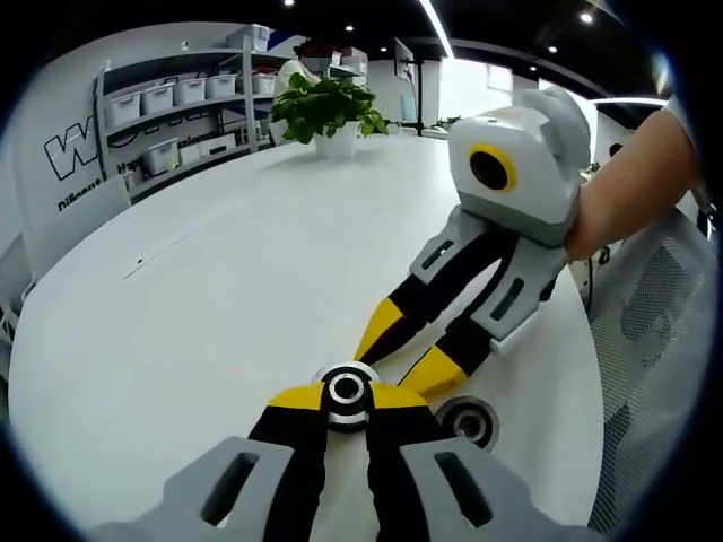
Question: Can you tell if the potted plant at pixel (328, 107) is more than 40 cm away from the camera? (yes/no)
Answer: Yes

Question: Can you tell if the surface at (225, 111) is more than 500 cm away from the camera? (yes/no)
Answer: No

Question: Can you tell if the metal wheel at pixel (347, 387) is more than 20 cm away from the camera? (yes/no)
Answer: No

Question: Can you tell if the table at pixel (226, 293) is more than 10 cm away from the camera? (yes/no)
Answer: Yes

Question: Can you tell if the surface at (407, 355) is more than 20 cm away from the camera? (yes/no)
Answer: No

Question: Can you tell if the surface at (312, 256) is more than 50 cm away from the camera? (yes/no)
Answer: No

